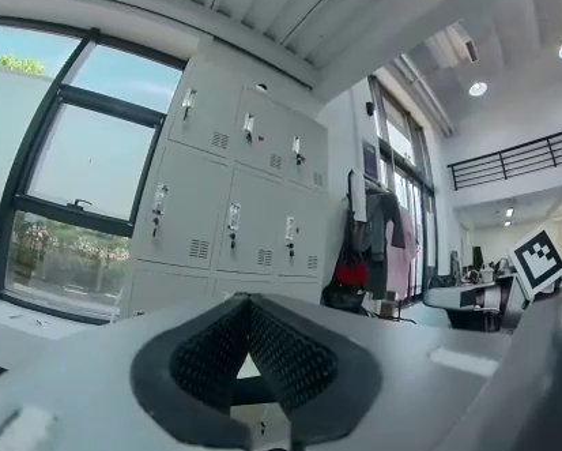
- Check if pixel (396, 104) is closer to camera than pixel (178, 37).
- No.
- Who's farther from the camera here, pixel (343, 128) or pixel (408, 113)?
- Pixel (408, 113).
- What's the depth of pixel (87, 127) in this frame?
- 3.1 ft.
